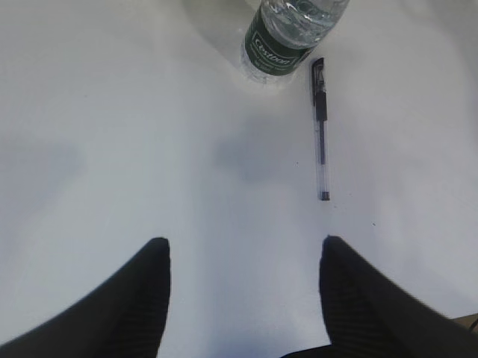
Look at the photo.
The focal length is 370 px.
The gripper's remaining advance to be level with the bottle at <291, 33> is 21 centimeters.
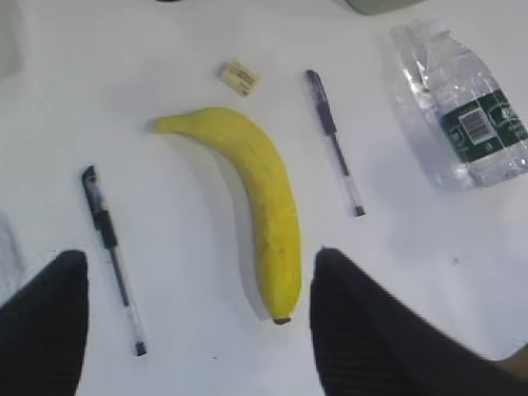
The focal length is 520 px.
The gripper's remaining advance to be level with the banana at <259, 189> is 29 centimeters.
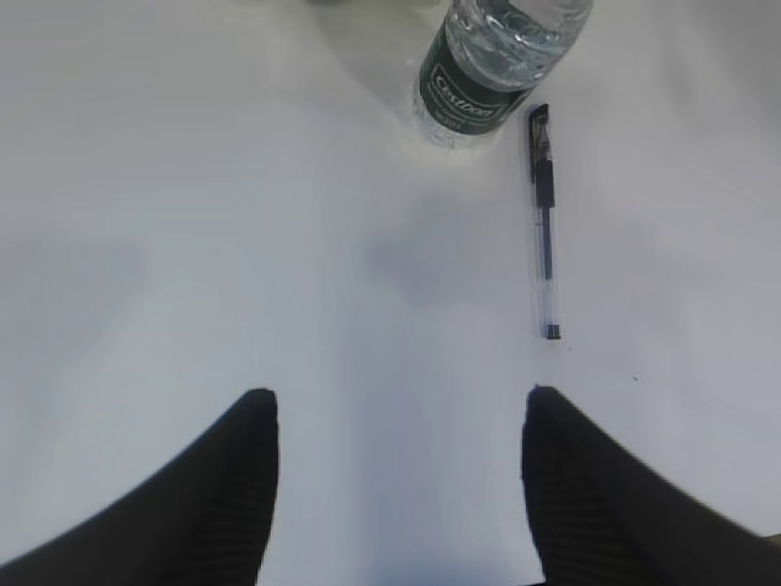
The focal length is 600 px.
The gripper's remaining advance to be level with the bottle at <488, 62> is 20 centimeters.
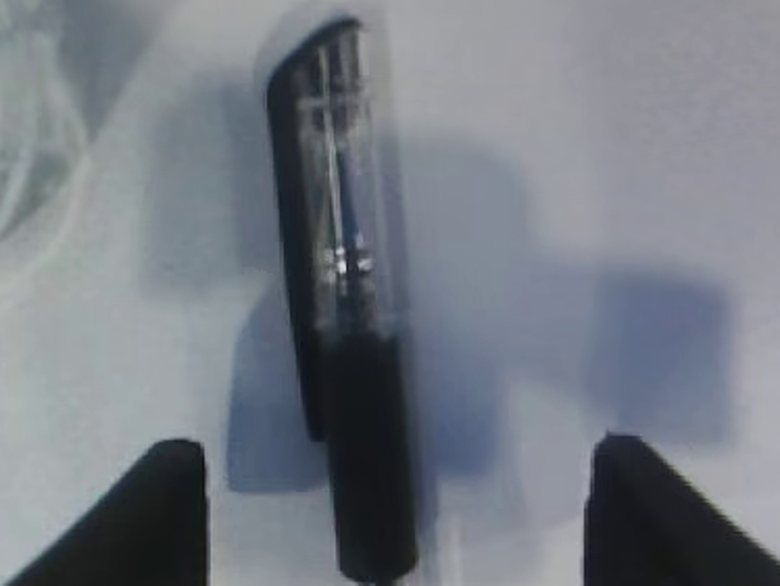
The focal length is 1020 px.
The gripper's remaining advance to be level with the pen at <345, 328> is 1 centimeter.
